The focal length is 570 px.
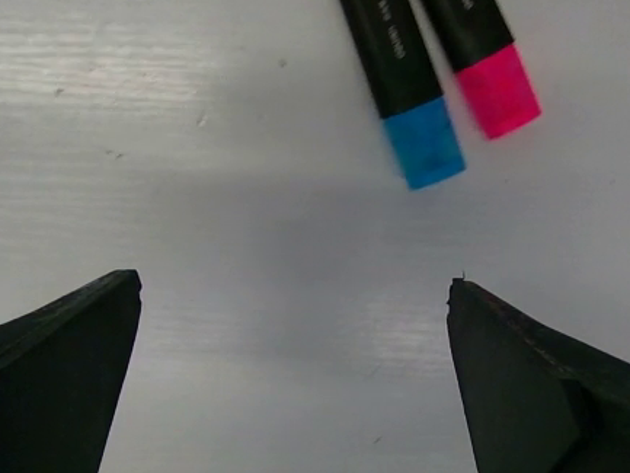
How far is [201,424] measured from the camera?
0.842ft

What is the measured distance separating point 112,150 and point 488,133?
0.152m

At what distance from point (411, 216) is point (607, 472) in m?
0.184

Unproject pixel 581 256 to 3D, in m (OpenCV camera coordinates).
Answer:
(0.122, 0.009, 0.262)

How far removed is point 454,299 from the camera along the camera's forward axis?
0.140 meters

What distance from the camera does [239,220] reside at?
238mm

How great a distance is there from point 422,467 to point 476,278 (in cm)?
9.7

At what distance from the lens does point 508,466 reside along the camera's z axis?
101 millimetres

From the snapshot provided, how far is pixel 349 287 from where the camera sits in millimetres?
251

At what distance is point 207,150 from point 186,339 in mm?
82

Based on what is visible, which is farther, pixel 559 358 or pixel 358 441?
pixel 358 441

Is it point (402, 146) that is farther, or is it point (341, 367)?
point (341, 367)

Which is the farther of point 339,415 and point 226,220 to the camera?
point 339,415

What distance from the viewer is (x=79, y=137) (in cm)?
22.2

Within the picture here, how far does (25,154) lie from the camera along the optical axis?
0.723ft

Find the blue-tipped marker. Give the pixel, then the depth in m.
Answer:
(393, 53), 0.216 m

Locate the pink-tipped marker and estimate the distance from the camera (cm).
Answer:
[460,2], 21.5 cm

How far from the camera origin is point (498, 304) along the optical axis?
11.9cm

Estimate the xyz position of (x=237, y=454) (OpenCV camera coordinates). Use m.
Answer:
(-0.035, 0.100, 0.263)
